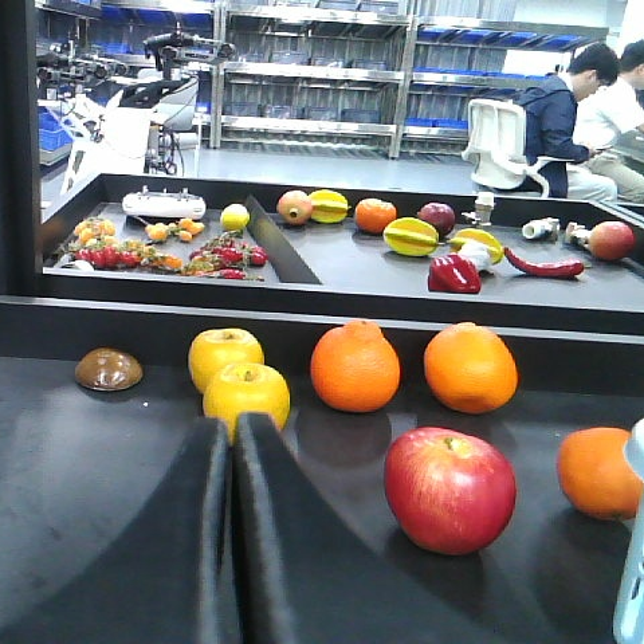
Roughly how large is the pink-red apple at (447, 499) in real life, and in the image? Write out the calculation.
True size ≈ 9.3 cm
Opposite edges: (440, 553), (457, 432)
Size in pixels = sqrt((457 - 440)^2 + (553 - 432)^2) = 122 px
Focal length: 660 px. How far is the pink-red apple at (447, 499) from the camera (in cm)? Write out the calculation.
Distance from the camera = focal length * true size / size in pixels = 660 * 9.3 / 122 = 50.3 cm
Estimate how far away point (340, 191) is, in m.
1.590
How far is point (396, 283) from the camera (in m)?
1.156
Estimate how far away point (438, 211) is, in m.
1.449
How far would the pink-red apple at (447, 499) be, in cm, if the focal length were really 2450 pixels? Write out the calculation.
Distance from the camera = focal length * true size / size in pixels = 2450 * 9.3 / 122 = 186.8 cm
